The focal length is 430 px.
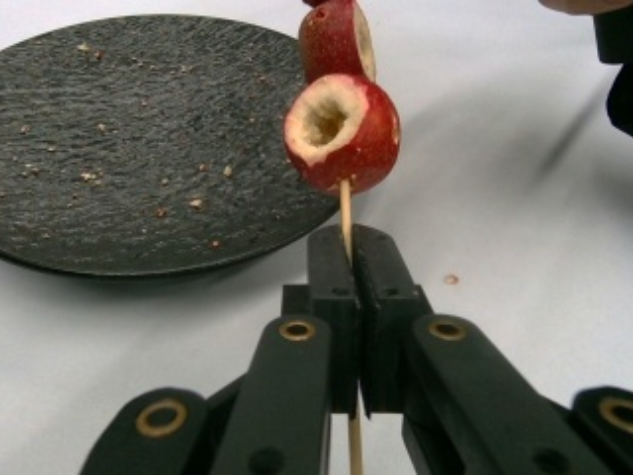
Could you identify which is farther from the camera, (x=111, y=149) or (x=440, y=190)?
(x=440, y=190)

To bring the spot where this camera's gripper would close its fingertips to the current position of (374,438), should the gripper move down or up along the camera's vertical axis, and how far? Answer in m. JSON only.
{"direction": "down", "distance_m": 0.059}

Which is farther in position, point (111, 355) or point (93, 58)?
point (93, 58)

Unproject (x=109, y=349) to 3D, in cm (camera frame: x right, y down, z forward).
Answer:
(-7.5, 4.0, 15.2)

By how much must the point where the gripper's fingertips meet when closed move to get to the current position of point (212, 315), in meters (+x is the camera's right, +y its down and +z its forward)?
(-0.046, 0.023, 0.052)

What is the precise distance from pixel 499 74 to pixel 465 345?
1.009 feet

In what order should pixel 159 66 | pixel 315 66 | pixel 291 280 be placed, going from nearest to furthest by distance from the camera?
pixel 315 66
pixel 291 280
pixel 159 66

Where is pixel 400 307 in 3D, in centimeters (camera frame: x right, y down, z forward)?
(1.5, 1.2, 7.5)

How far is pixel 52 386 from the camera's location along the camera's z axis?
0.141 m

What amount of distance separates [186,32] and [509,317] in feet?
0.813

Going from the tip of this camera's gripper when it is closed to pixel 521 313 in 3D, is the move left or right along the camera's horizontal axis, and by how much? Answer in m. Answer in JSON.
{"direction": "right", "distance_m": 0.080}

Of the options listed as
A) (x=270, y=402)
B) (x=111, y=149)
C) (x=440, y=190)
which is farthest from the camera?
(x=440, y=190)

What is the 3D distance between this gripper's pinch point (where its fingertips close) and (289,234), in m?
0.059

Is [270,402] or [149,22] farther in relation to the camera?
[149,22]

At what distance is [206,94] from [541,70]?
0.253 metres

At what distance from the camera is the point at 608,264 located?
0.206 metres

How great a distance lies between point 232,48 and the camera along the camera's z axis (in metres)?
0.268

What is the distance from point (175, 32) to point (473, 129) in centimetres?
19.8

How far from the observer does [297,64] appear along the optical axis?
26.1 centimetres

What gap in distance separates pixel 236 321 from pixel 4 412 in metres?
0.080

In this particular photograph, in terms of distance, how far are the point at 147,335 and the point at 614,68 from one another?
38.9 centimetres

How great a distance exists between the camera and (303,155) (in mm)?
97

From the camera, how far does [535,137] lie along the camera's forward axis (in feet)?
0.886

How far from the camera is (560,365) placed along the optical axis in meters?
0.168

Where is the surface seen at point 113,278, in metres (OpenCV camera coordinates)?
(-0.070, 0.014, 0.146)

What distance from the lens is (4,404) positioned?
0.136 metres

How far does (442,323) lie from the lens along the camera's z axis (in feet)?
0.237
